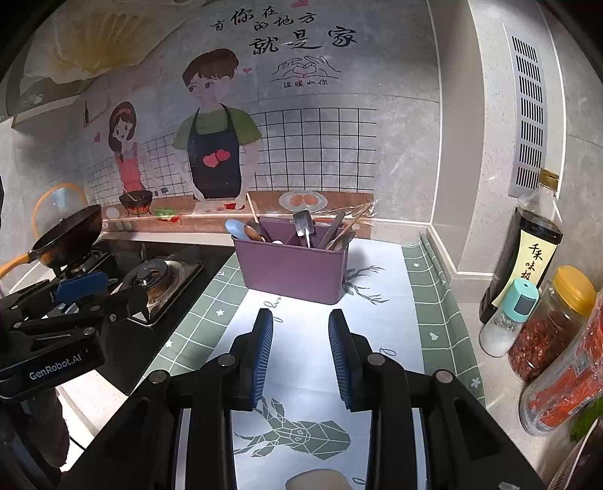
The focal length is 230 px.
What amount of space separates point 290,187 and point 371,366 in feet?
1.66

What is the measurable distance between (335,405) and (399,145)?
484mm

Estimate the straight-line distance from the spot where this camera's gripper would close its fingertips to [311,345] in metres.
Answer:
0.20

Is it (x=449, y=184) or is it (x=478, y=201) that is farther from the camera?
(x=449, y=184)

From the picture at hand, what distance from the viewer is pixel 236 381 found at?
0.07 metres

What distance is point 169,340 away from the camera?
0.31 metres

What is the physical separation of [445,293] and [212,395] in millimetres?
391

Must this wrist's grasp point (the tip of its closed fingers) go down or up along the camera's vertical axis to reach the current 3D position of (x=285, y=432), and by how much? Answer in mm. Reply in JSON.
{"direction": "down", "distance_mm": 160}

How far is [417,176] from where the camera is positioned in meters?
0.45

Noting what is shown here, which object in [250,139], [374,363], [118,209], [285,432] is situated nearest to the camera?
[374,363]

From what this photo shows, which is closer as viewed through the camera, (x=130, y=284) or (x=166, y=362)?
(x=166, y=362)

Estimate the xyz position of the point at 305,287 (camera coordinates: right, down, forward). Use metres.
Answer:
(0.008, 0.051, 0.375)

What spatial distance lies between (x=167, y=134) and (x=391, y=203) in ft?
2.07

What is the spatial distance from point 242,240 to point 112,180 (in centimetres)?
74.9

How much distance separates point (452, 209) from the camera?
366 mm

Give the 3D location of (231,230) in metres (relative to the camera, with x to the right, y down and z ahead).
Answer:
(-0.116, -0.044, 0.380)

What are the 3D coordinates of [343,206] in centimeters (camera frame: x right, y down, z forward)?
(10.0, -11.6, 53.0)

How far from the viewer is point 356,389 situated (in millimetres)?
68

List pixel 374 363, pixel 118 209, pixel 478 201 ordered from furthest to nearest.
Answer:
pixel 118 209
pixel 478 201
pixel 374 363

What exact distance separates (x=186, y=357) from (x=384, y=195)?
19.79 inches

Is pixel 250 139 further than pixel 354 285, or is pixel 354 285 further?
pixel 250 139

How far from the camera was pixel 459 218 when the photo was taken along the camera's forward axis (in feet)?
1.09

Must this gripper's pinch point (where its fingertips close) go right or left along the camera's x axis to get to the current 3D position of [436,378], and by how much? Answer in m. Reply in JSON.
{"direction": "right", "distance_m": 0.046}

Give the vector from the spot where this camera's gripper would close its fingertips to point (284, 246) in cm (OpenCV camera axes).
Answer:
(-2.4, -5.1, 21.5)

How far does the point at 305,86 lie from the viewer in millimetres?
398

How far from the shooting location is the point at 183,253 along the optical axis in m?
0.46

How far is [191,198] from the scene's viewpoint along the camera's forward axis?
0.62 metres
